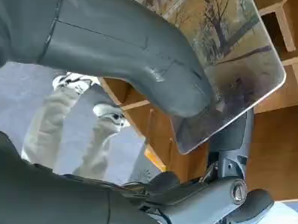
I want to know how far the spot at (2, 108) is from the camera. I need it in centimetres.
209.3
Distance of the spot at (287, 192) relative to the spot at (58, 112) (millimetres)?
1522
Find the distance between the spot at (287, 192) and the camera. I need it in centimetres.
20.4
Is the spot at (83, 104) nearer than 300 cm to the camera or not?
yes
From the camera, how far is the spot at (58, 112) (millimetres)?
1636
